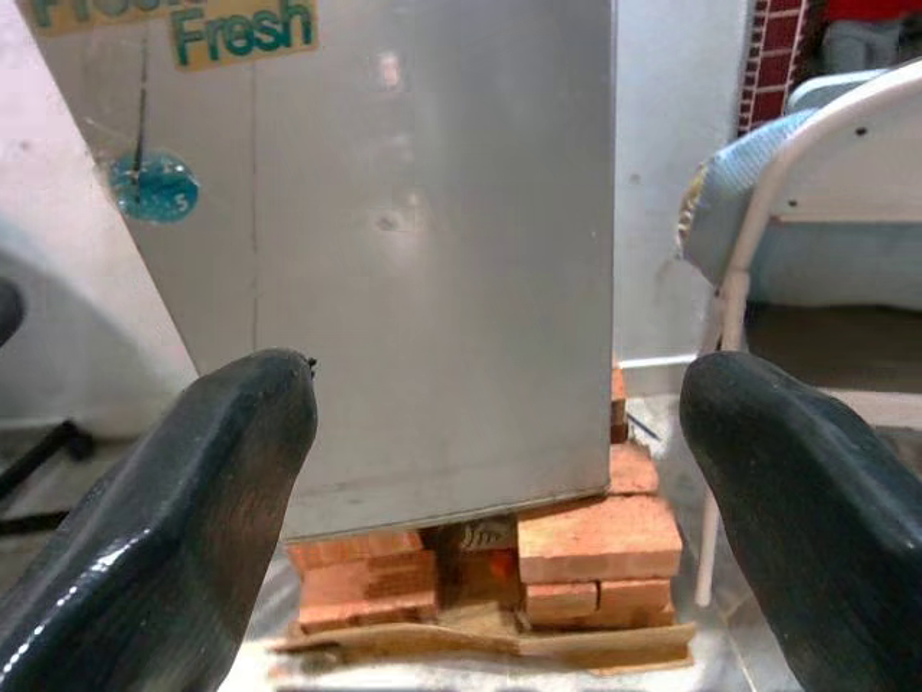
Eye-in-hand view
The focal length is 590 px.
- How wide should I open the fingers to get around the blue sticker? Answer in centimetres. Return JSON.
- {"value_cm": 7.0}
